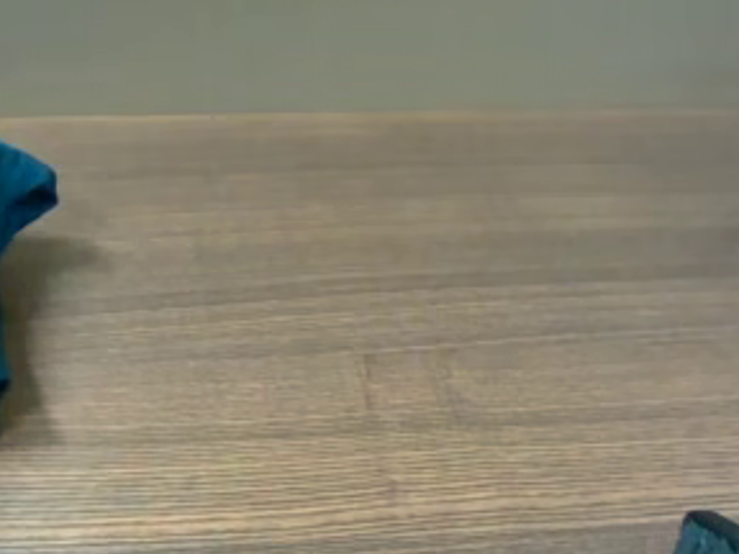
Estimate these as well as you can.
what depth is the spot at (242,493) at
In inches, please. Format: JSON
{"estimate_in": 12.2}
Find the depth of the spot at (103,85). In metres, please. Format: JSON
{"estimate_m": 0.576}
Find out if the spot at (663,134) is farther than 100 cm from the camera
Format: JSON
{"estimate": false}
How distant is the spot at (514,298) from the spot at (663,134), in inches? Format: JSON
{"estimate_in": 10.1}
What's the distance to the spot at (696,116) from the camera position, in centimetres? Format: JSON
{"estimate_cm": 65.3}
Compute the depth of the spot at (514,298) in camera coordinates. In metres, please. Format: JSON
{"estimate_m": 0.431}
